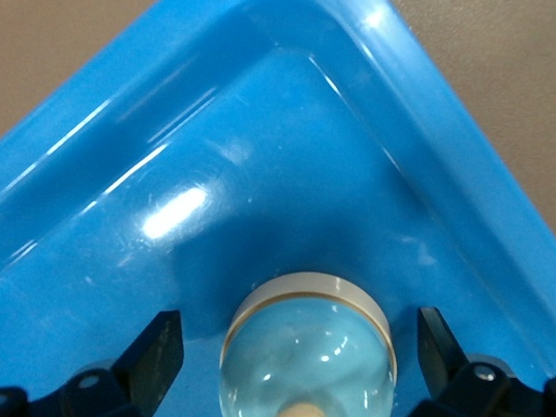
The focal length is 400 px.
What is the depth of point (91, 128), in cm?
11.1
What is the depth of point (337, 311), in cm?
12.5
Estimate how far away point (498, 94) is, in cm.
13.8
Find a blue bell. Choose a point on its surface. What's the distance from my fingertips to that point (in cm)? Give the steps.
Where the fingertips would meet: pixel (299, 316), depth: about 16.4 cm
Blue bell: pixel (308, 355), depth: about 11.7 cm
Forward = object depth - fingertip depth = 11.7 - 16.4 = -4.7 cm
Right of the fingertips: about 0.6 cm
Down from the fingertips: about -0.5 cm
Distance = sqrt(forward^2 + right^2 + down^2) = sqrt((-4.7)^2 + 0.6^2 + (-0.5)^2) = 4.8 cm
